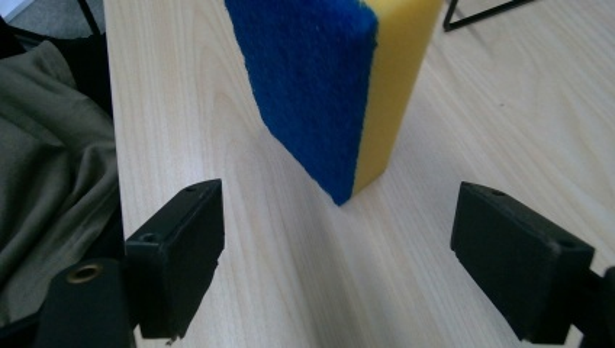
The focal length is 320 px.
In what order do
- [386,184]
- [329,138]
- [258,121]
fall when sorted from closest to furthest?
[329,138]
[386,184]
[258,121]

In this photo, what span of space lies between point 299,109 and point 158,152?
0.109m

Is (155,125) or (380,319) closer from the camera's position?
(380,319)

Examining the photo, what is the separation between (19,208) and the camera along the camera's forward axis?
0.805ft

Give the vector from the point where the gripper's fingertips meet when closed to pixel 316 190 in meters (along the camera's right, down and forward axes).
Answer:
(-0.003, 0.003, 0.059)

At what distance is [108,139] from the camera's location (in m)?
0.304

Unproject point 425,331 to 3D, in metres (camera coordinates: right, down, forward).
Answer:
(0.053, 0.071, 0.140)

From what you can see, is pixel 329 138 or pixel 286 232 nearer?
pixel 329 138

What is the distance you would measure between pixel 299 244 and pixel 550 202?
0.421ft

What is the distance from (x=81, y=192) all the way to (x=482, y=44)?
0.338 metres

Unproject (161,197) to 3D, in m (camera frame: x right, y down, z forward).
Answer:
(-0.082, 0.014, 0.177)

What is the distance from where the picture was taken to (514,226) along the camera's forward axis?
0.073 m

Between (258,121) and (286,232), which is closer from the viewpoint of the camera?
(286,232)

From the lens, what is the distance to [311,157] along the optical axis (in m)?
0.153

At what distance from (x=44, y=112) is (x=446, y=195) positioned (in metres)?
0.342

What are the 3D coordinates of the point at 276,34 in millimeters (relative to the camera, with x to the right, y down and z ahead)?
(-10, -43, 98)

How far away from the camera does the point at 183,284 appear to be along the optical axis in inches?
2.77

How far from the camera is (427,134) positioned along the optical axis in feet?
0.586

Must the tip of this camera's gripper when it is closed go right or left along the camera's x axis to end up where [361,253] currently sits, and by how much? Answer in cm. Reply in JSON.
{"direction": "right", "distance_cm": 1.8}

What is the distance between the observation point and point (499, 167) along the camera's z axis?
167mm

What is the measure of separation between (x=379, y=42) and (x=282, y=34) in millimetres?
35

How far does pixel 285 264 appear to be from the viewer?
157 millimetres

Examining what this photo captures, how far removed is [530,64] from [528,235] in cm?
17.0

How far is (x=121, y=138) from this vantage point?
195 mm

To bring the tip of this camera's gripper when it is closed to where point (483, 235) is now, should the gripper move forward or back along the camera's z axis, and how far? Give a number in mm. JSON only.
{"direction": "back", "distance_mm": 28}

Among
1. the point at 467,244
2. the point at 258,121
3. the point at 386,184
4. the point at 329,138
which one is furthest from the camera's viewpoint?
the point at 258,121

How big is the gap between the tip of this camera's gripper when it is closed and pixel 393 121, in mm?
36
